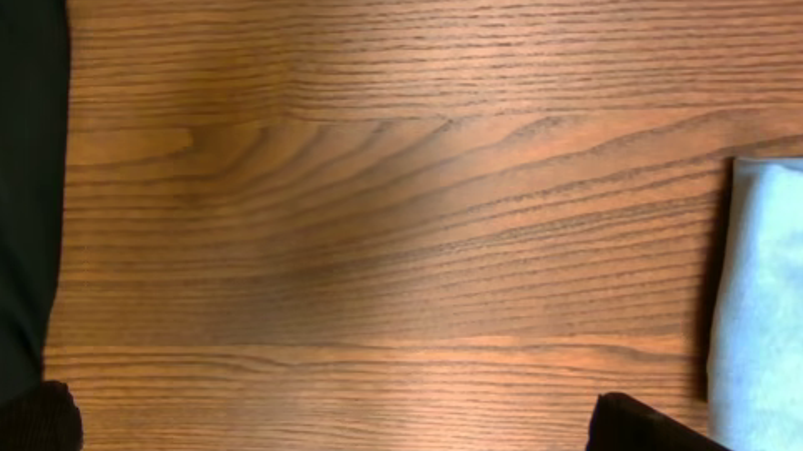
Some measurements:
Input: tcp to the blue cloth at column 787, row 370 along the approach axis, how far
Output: 14.3 cm
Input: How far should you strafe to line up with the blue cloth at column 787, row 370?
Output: right 23.2 cm
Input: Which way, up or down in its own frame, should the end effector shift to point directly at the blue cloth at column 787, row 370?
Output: down
